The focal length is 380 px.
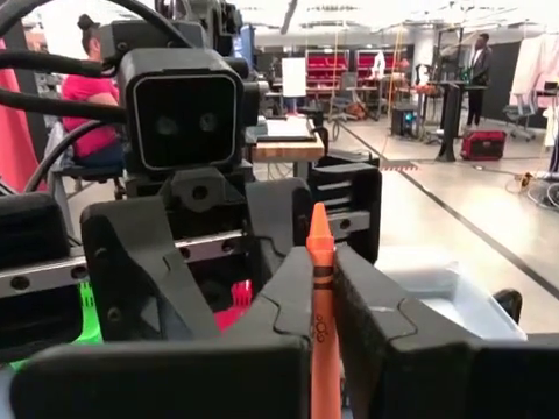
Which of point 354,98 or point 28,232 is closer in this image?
point 28,232

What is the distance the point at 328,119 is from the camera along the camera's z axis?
513.1 centimetres

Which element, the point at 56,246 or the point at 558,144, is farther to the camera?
the point at 558,144

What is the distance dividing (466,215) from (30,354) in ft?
11.413

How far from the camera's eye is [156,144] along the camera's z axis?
0.541 feet

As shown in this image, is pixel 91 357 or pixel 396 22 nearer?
pixel 91 357

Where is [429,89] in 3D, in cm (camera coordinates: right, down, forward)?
(193.4, -155.8, 484.6)

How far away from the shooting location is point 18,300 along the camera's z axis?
0.148 metres

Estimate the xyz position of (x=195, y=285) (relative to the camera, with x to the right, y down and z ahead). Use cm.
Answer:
(-2.6, 2.3, 11.6)

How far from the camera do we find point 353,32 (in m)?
4.773

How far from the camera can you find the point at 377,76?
4.935 metres

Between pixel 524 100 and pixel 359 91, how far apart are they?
205.0cm

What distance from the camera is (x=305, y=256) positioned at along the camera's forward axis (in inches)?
3.91

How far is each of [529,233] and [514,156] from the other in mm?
2669

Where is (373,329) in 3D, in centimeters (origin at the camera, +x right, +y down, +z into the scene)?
(1.7, 2.1, 6.7)

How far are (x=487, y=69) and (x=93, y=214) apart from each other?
5443 mm

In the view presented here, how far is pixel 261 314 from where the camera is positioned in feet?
0.223

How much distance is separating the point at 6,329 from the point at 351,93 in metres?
5.249

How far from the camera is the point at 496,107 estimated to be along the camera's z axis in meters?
4.813

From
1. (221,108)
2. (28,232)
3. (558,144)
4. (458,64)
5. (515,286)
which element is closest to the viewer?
(28,232)

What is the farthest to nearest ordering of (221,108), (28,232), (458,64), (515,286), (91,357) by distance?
(458,64), (515,286), (221,108), (28,232), (91,357)

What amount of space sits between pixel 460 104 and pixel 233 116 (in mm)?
5168

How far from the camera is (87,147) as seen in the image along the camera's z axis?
2.297 metres
